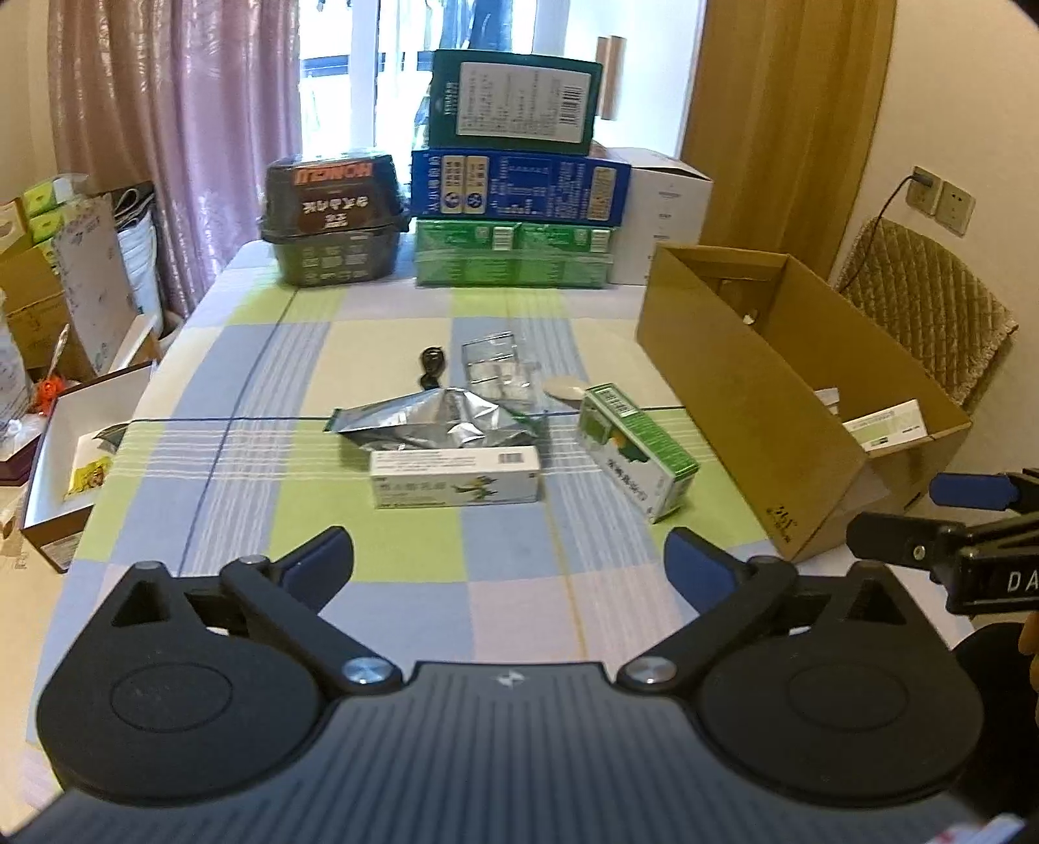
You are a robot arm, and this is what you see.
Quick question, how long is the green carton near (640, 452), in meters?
0.122 m
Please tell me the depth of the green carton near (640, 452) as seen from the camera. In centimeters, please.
36.2 cm
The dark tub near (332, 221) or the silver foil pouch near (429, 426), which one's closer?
the silver foil pouch
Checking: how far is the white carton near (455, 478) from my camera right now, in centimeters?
35.0 cm
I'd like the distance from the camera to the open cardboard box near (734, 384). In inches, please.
15.5 in
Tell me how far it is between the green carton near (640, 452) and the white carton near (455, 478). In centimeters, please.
14.1 cm
